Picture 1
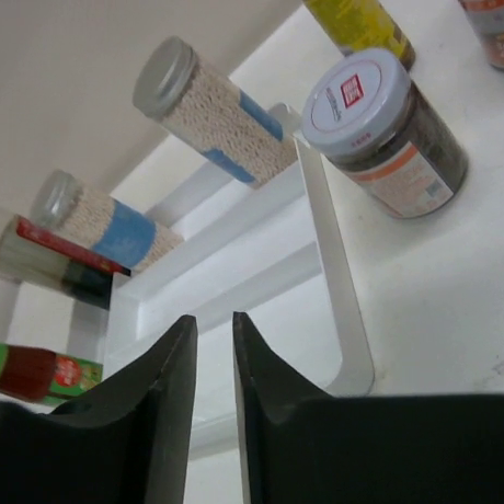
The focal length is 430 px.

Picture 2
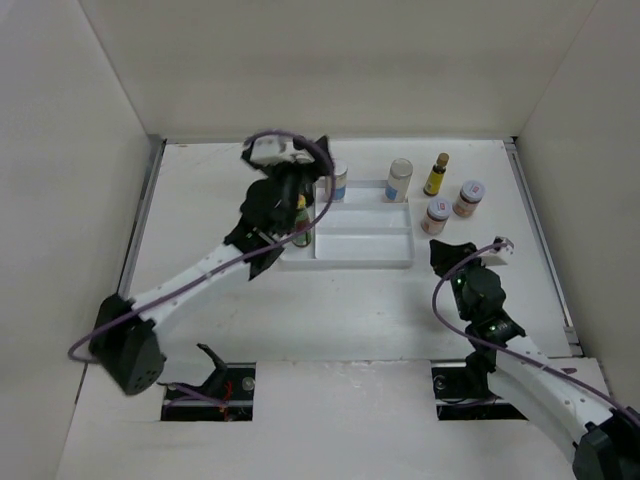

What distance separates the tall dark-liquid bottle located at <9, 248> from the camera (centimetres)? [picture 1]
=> 43.6
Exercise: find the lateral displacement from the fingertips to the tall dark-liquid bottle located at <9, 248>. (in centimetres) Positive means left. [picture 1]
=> 21.7
